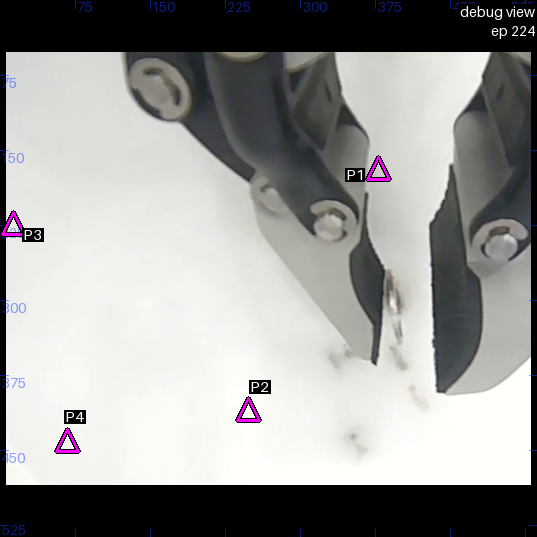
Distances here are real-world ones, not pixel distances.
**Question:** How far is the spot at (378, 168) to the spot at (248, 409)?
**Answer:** 8.7 centimetres

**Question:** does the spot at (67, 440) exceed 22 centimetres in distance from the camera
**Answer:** no

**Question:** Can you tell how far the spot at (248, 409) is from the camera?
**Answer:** 15.0 centimetres

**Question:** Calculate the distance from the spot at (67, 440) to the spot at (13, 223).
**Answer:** 6.2 centimetres

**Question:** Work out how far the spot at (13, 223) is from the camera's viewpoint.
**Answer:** 15.7 centimetres

